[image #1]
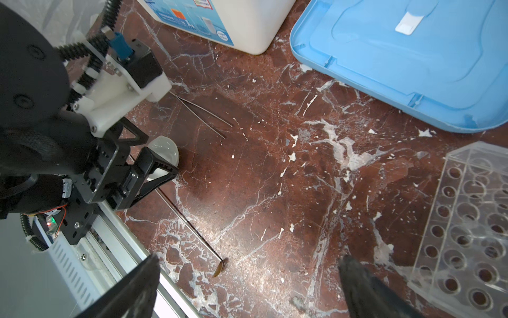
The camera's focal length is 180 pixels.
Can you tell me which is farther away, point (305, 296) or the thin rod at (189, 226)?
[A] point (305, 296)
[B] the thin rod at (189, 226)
B
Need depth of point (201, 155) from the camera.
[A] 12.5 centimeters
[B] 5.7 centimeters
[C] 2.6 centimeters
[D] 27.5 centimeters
D
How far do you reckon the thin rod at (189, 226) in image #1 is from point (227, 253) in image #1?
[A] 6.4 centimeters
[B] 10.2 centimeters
A
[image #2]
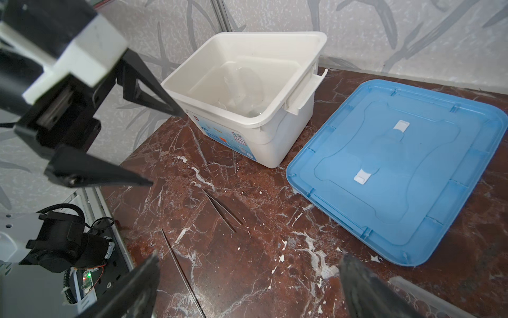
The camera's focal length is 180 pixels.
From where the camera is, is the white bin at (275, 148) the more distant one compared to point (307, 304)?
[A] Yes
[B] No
A
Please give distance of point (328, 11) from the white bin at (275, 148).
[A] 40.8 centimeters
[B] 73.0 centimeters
A
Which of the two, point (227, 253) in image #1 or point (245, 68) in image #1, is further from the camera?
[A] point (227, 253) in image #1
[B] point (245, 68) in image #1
B
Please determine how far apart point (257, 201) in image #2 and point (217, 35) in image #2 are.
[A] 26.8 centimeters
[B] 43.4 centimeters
B
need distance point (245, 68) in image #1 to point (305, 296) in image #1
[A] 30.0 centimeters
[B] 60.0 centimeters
A
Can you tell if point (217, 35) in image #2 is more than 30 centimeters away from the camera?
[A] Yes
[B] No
A
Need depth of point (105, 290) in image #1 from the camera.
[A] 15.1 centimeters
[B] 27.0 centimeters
B
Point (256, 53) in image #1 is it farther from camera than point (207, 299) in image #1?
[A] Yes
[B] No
A
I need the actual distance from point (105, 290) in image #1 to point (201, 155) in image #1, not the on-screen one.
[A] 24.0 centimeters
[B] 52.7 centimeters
A
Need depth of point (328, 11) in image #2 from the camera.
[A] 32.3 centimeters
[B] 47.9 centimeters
B
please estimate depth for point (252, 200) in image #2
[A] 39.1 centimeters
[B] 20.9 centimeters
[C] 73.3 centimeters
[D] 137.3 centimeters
A
